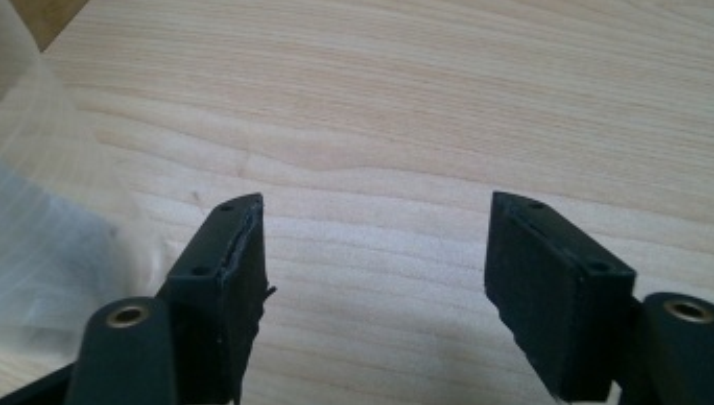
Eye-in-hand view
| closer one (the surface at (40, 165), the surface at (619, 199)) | surface at (40, 165) |
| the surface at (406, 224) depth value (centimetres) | 14 |
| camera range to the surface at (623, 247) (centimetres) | 14 |
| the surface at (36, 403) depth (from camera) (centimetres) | 6 |
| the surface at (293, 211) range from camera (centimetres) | 15 |
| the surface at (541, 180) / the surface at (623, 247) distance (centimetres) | 3 |
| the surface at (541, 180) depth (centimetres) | 15 |
